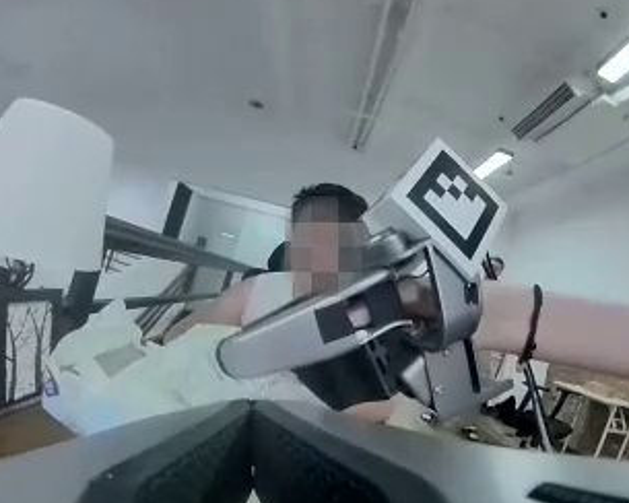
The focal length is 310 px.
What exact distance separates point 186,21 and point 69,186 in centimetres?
357.3

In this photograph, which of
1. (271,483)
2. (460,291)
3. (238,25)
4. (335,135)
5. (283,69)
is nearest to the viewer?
(271,483)

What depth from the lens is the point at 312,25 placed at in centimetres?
266.7

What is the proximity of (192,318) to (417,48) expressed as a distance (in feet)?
9.841

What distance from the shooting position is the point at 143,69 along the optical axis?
3.465 m

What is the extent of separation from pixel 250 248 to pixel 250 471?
5355 millimetres

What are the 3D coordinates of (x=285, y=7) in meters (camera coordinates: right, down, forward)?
(-0.183, -2.288, 2.477)

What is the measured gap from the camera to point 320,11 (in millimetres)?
2487

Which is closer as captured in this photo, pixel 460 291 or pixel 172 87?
pixel 460 291

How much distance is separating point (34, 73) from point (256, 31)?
3.958 metres

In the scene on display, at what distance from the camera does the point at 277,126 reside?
4676mm

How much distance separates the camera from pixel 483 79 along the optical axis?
2808mm

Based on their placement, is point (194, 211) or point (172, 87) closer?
point (172, 87)

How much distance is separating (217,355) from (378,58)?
11.414ft

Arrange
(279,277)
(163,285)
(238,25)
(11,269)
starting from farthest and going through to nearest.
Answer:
(163,285)
(238,25)
(279,277)
(11,269)

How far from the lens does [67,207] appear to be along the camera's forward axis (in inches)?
10.33

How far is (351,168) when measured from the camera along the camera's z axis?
4904 mm

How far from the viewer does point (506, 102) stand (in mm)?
2996

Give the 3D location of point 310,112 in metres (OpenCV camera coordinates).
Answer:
(-0.015, -1.919, 4.112)

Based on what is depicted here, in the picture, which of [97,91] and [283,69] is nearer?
[283,69]

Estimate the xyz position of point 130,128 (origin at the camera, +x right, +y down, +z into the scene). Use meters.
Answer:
(-3.103, -2.167, 4.566)

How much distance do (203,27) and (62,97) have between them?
11.555 feet

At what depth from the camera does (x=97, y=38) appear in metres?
2.842
